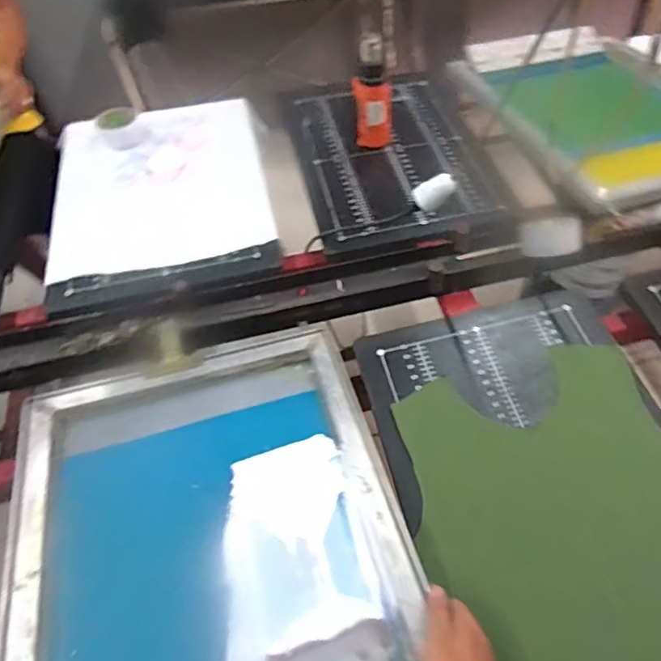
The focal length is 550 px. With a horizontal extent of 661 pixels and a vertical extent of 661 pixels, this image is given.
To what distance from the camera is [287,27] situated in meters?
2.315

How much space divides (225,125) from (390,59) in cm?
109.1

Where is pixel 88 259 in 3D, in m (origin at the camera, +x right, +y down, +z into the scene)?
(-0.418, -0.123, 1.060)

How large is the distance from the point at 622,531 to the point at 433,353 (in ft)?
1.185

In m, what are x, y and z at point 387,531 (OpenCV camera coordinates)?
(0.067, 0.230, 0.618)

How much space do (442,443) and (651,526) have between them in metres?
0.278

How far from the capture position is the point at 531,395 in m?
0.769

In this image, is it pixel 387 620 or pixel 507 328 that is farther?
pixel 507 328

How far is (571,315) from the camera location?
84.6cm

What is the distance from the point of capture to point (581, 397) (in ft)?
2.445

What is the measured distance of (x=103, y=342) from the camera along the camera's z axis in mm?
889

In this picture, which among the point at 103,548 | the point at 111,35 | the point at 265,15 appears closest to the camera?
the point at 103,548

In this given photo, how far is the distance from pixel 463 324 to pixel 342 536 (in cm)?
39.3

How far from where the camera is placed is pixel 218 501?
68.9 cm

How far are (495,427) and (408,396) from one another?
5.20 inches

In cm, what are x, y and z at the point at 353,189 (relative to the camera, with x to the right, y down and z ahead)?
(5.2, -27.4, 110.2)

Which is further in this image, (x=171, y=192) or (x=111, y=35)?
(x=111, y=35)

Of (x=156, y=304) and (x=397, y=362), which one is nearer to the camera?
(x=397, y=362)

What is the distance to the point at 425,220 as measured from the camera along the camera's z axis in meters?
1.041

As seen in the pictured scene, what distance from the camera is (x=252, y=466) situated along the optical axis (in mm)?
715

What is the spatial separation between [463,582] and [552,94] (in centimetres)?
100.4

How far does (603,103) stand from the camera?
3.701ft

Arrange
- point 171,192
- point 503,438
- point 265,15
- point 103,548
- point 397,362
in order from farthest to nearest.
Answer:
point 265,15, point 171,192, point 397,362, point 503,438, point 103,548
